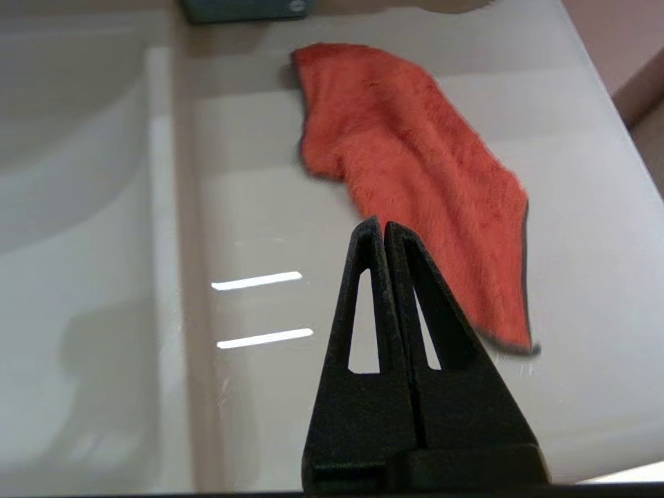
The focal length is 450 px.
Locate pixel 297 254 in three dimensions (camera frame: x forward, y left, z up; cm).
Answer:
(32.0, 2.4, -0.4)

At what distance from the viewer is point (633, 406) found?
0.280 m

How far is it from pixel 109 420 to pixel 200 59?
287mm

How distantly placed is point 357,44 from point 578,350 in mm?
281

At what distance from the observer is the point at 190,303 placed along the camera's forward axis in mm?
270

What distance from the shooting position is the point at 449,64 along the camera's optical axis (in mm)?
384

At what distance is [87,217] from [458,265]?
0.932 ft

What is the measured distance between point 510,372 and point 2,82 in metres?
0.408

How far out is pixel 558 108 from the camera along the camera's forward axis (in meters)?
0.369

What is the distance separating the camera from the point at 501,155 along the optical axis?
1.154 ft

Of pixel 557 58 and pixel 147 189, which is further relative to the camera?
pixel 557 58

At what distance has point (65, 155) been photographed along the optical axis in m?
0.371

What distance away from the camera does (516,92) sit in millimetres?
375

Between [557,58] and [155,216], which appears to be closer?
[155,216]

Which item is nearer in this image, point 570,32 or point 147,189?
point 147,189

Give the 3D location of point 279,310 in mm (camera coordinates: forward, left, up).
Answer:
(306, 35, -42)

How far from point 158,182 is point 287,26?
0.202 meters

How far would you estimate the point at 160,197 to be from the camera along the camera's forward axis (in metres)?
0.278

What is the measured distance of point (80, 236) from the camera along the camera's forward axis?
1.158ft

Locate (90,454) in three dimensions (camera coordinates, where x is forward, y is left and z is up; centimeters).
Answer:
(30.1, 16.0, -13.6)

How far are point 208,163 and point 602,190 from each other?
1.012ft
